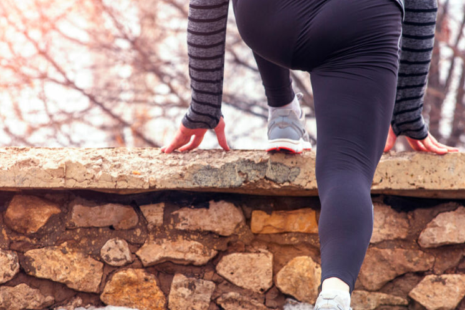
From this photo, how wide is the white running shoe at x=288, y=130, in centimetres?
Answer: 8.6 cm
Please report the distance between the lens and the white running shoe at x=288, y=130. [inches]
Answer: 59.5 in
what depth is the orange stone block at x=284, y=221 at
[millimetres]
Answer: 1620 mm
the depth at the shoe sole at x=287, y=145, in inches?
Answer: 58.9 in
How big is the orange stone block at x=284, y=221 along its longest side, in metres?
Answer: 0.160 m
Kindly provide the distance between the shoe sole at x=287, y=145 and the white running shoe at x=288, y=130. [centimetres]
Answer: 3.9 cm
